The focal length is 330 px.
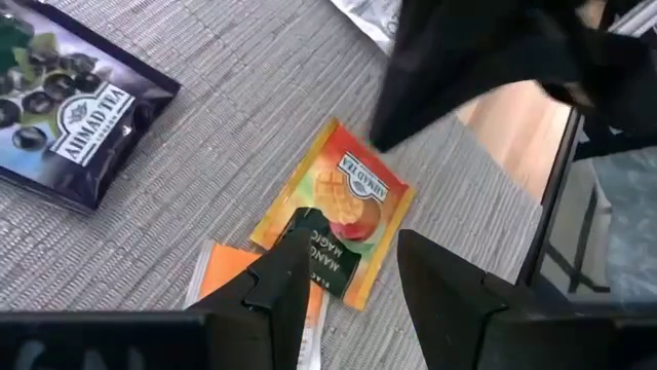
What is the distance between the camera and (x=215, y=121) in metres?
0.15

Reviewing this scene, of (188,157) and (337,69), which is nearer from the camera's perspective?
(188,157)

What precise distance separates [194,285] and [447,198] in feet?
0.50

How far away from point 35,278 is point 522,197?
281 mm

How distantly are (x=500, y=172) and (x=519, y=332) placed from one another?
21.4 cm

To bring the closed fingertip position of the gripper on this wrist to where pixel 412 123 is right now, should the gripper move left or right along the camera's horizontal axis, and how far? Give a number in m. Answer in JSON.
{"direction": "right", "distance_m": 0.025}

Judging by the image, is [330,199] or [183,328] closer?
[183,328]

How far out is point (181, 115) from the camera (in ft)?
0.47

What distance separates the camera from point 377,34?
201 mm

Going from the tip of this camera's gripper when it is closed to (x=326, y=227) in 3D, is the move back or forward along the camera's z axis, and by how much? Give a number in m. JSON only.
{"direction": "forward", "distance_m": 0.055}

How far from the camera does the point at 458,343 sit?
69 millimetres

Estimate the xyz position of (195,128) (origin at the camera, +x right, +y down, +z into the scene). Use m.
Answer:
(-0.059, -0.026, 0.144)

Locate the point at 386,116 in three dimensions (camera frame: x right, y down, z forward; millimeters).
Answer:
(24, -31, 143)

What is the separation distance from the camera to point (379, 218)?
181 millimetres

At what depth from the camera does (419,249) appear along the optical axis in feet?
0.29

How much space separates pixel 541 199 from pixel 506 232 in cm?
5.4

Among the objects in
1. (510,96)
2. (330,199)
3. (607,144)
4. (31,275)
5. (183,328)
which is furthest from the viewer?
(607,144)

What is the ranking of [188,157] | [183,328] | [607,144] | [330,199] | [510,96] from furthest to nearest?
[607,144] > [510,96] > [330,199] > [188,157] > [183,328]

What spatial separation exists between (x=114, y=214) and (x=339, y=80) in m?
0.13

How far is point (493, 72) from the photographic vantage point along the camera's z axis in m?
0.13

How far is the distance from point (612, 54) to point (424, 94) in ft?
0.25

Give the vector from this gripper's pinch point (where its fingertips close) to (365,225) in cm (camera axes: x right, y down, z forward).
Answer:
(0.8, 0.1, 6.6)

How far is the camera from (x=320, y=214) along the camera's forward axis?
164 mm

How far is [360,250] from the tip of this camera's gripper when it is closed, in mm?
64

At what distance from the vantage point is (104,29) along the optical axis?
5.27 inches

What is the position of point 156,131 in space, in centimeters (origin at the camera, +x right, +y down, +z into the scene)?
(-7.2, -2.3, 13.7)

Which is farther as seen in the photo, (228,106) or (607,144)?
(607,144)
